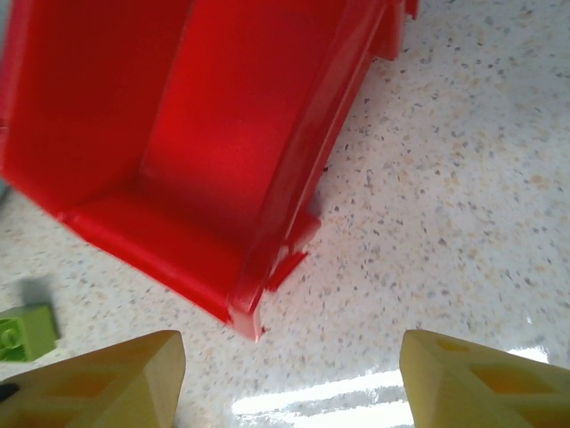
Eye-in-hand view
> Estimate the gripper-frame move that brings the fingertips to the red container at pixel 179,134.
61 millimetres to the left / 28 millimetres up / 124 millimetres forward.
> What's the remaining forward stroke to the small green lego at pixel 27,333?
About 98 millimetres.
> Estimate how far the small green lego at pixel 27,333 sits to the left or right of the gripper tips.
169 millimetres to the left.
